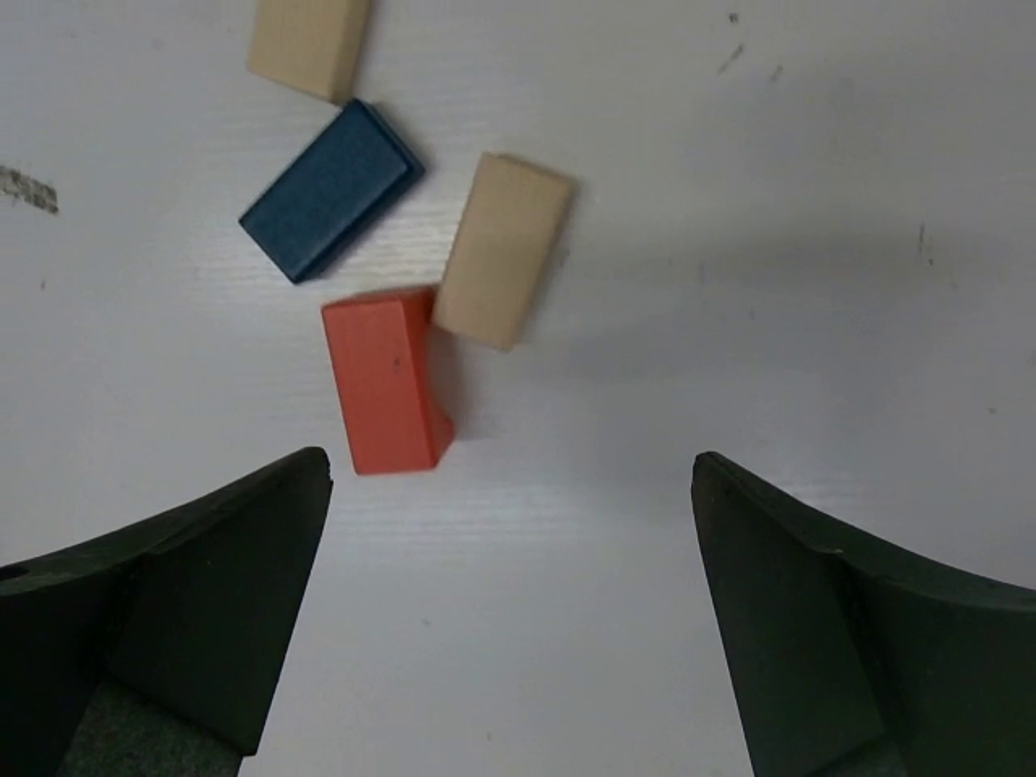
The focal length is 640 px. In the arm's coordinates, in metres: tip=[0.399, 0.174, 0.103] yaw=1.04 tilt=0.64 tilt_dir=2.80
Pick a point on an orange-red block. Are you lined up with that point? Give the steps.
Orange-red block: pixel (397, 428)
Spot straight below the gripper: (550, 381)
Error right in the image ~ -0.047 m
Error up in the image ~ -0.010 m
Image right, in the arm's axes = (cos(yaw), sin(yaw)) = (cos(1.04), sin(1.04)) = (0.506, 0.862)
Image up, in the arm's axes = (-sin(yaw), cos(yaw)) = (-0.862, 0.506)
Move = error right * image right + error up * image up = -0.047 * (0.506, 0.862) + (-0.010) * (-0.862, 0.506) = (-0.015, -0.046) m
Target = tip + move = (0.399, 0.174) + (-0.015, -0.046) = (0.384, 0.128) m
Length of the move = sqrt((-0.015)**2 + (-0.046)**2) = 0.048 m
Lined up (within 0.02 m)? 0.048 >= 0.02, so no
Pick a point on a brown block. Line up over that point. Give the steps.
Brown block: pixel (512, 219)
Spot straight below the gripper: (550, 381)
Error right in the image ~ -0.011 m
Error up in the image ~ 0.057 m
Image right, in the arm's axes = (cos(yaw), sin(yaw)) = (cos(1.04), sin(1.04)) = (0.506, 0.862)
Image up, in the arm's axes = (-sin(yaw), cos(yaw)) = (-0.862, 0.506)
Move = error right * image right + error up * image up = -0.011 * (0.506, 0.862) + 0.057 * (-0.862, 0.506) = (-0.055, 0.019) m
Target = tip + move = (0.399, 0.174) + (-0.055, 0.019) = (0.344, 0.193) m
Length of the move = sqrt((-0.055)**2 + 0.019**2) = 0.058 m
Lined up before the move (within 0.02 m)? 0.058 >= 0.02, so no
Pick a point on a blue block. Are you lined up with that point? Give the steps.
Blue block: pixel (358, 169)
Spot straight below the gripper: (550, 381)
Error right in the image ~ -0.061 m
Error up in the image ~ 0.073 m
Image right, in the arm's axes = (cos(yaw), sin(yaw)) = (cos(1.04), sin(1.04)) = (0.506, 0.862)
Image up, in the arm's axes = (-sin(yaw), cos(yaw)) = (-0.862, 0.506)
Move = error right * image right + error up * image up = -0.061 * (0.506, 0.862) + 0.073 * (-0.862, 0.506) = (-0.094, -0.016) m
Target = tip + move = (0.399, 0.174) + (-0.094, -0.016) = (0.305, 0.158) m
Length of the move = sqrt((-0.094)**2 + (-0.016)**2) = 0.095 m
Lined up (within 0.02 m)? 0.095 >= 0.02, so no
